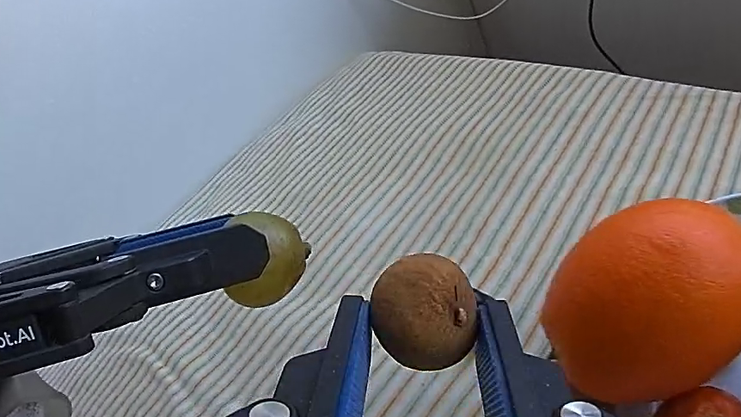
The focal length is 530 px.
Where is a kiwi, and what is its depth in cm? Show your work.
Position in the image: (420, 298)
Edge pixels: (370, 312), (475, 312)
Span in pixels = 475 - 370 = 105 px
Actual span ≈ 2.3 cm
Depth = focal length * actual span / span in pixels = 530 * 2.3 / 105 = 11.6 cm
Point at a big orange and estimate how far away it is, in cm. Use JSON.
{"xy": [659, 295], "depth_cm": 13.3}
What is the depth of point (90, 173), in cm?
37.6
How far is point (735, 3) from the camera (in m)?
0.422
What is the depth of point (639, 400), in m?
0.144
